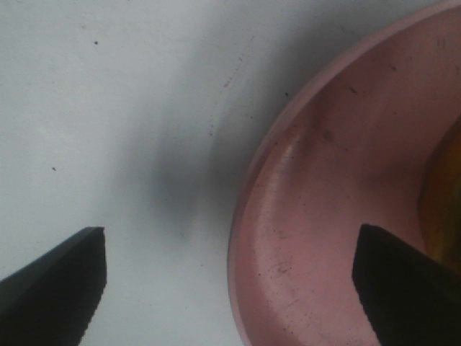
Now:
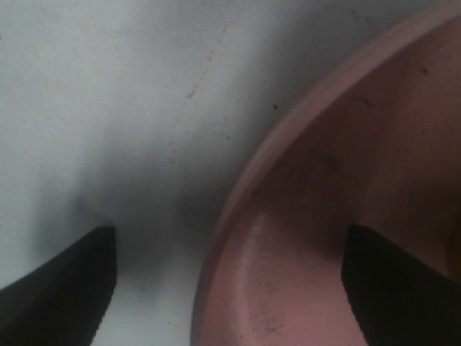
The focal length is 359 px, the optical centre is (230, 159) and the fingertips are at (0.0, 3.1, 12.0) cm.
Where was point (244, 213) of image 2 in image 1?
[264, 172]
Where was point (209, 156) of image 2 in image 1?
[237, 130]
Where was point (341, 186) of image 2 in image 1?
[338, 154]
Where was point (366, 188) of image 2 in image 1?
[357, 156]
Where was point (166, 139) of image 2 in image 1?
[207, 117]
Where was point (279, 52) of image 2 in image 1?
[289, 55]
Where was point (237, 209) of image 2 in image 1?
[258, 170]
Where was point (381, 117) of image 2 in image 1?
[365, 103]
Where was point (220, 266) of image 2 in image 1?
[245, 214]
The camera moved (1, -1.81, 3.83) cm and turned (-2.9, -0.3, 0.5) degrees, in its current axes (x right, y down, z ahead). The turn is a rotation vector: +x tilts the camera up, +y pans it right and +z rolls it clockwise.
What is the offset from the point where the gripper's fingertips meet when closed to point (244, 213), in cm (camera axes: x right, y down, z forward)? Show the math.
Match in image 1: (264, 172)
Lens distortion: small
Corrected for the turn = (264, 172) rotated by (2.9, 0.3, -0.5) degrees = (266, 154)
Shift in y = 154 - 213 = -59 px
Pixels from centre = 154 - 159 = -5 px
Depth = (focal length × move down - pixels from centre × move ahead) / shift = (359 × (-1.81) - (-5) × 3.83) / (-59) = (-649.79 - (-19.15)) / (-59) = -630.64 / (-59) = 10.7 cm
Right of the camera = (x - centre x) × depth / focal length = (244 - 230) × 10.7 / 359 = 0.4 cm
Down from the camera = (y - centre y) × depth / focal length = (213 - 159) × 10.7 / 359 = 1.6 cm
From the fingertips = (right, down, depth) - fingertips = (0.4, 1.6, 10.7) - (0.0, 3.1, 12.0) = (0.4, -1.5, -1.3) cm
Between the fingers? no
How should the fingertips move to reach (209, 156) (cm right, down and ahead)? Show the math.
Match in image 1: (237, 130)
Lens distortion: small
Corrected for the turn = (237, 130) rotated by (2.9, 0.3, -0.5) degrees = (239, 112)
Shift in y = 112 - 156 = -44 px
Pixels from centre = 112 - 159 = -47 px
Depth = (focal length × move down - pixels from centre × move ahead) / shift = (359 × (-1.81) - (-47) × 3.83) / (-44) = (-649.79 - (-180.01)) / (-44) = -469.78 / (-44) = 10.7 cm
Right of the camera = (x - centre x) × depth / focal length = (209 - 230) × 10.7 / 359 = -0.6 cm
Down from the camera = (y - centre y) × depth / focal length = (156 - 159) × 10.7 / 359 = -0.1 cm
From the fingertips = (right, down, depth) - fingertips = (-0.6, -0.1, 10.7) - (0.0, 3.1, 12.0) = (-0.6, -3.2, -1.3) cm
Between the fingers? no
